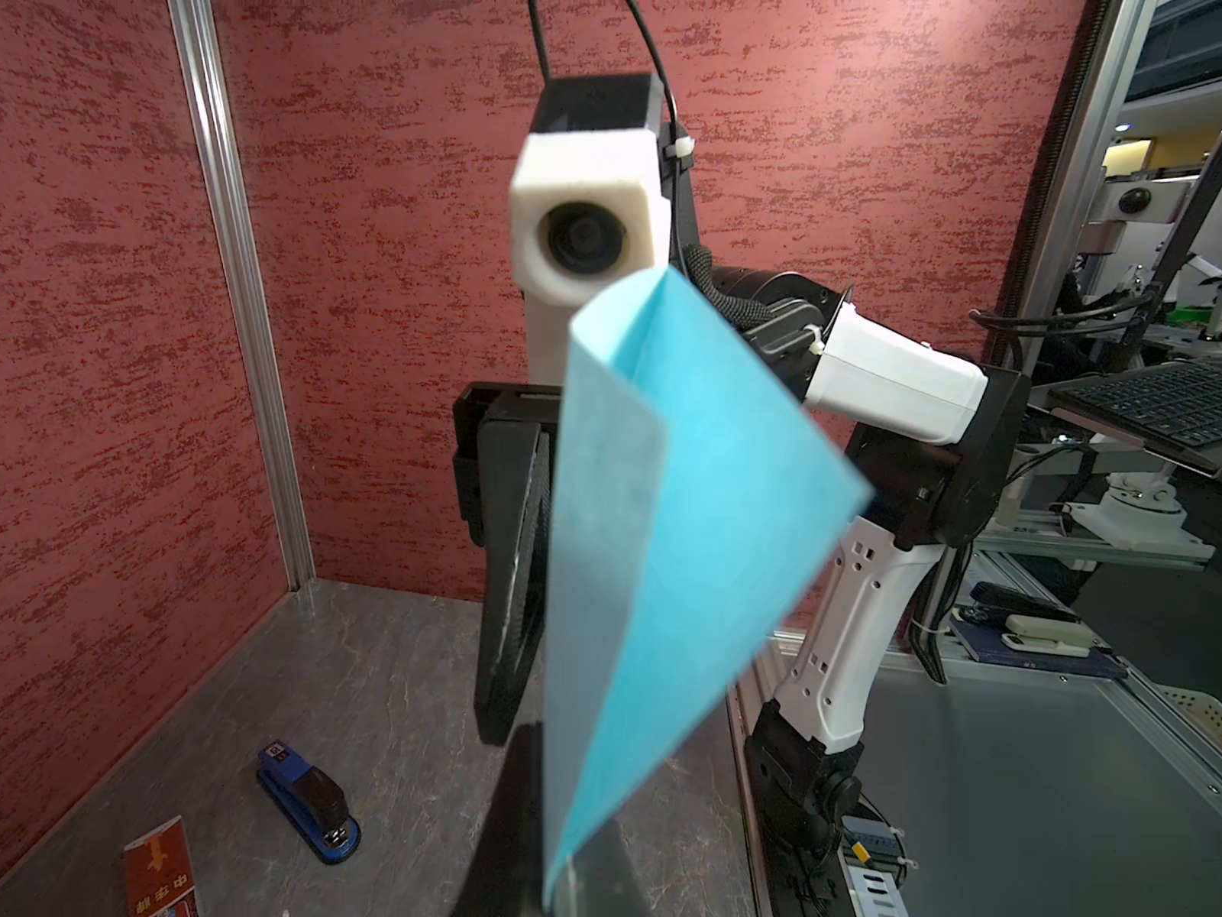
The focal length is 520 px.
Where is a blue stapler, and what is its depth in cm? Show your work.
Pixel: (302, 788)
Endpoints: (268, 745), (353, 852)
Apparent span = √((353 - 268)² + (852 - 745)²) = 137 px
Actual span ≈ 14.9 cm
Depth = focal length · actual span / apparent span = 520 · 14.9 / 137 = 56.6 cm
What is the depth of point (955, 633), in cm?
80.1
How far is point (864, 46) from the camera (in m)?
0.56
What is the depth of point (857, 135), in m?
0.59
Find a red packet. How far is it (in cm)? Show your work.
Pixel: (159, 867)
Endpoints: (125, 871), (190, 866)
Apparent span = √((190 - 125)² + (871 - 866)²) = 65 px
Actual span ≈ 6.1 cm
Depth = focal length · actual span / apparent span = 520 · 6.1 / 65 = 48.8 cm
